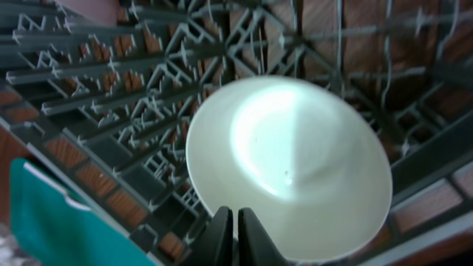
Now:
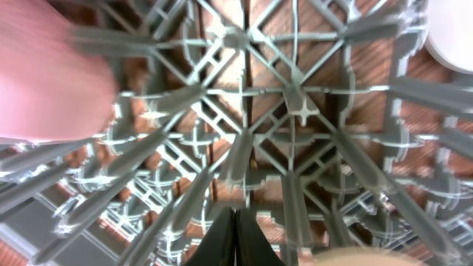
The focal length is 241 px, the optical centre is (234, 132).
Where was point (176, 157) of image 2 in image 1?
[175, 74]
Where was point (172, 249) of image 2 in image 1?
[177, 149]
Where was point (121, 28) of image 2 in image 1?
out of view
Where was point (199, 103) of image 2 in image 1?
[187, 25]
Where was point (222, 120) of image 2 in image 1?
[206, 39]
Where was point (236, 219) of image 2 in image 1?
on the gripper
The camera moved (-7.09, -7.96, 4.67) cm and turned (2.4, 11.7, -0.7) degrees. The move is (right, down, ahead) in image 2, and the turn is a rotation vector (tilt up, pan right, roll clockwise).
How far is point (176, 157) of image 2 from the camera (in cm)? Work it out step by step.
Match in image 1: (175, 74)
Lens distortion: small
With the camera's turn undone = (175, 74) rotated by (-2.4, -11.7, 0.7) degrees = (121, 80)
Disparity in y = 80 - 157 = -77 px
Pixels from centre = 80 - 132 = -52 px
Depth = (focal length * move down - pixels from centre * move ahead) / disparity = (241 * (-7.96) - (-52) * 4.67) / (-77) = (-1918.36 - (-242.84)) / (-77) = -1675.52 / (-77) = 21.8 cm
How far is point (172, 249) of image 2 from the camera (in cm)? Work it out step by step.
Match in image 1: (177, 149)
Lens distortion: small
With the camera's turn undone = (177, 149) rotated by (-2.4, -11.7, 0.7) degrees = (121, 160)
Disparity in y = 160 - 249 = -89 px
Pixels from centre = 160 - 132 = 28 px
Depth = (focal length * move down - pixels from centre * move ahead) / disparity = (241 * (-7.96) - 28 * 4.67) / (-89) = (-1918.36 - 130.76) / (-89) = -2049.12 / (-89) = 23.0 cm
